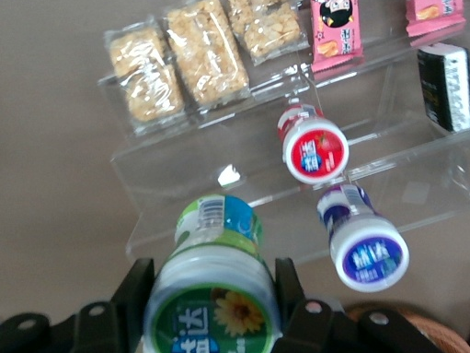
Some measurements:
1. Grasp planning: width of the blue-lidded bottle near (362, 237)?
2.0 inches.
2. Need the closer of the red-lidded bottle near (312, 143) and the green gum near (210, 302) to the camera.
The green gum.
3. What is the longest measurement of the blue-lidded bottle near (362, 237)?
3.7 inches.
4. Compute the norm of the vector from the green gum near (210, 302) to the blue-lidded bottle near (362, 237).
6.4 inches.
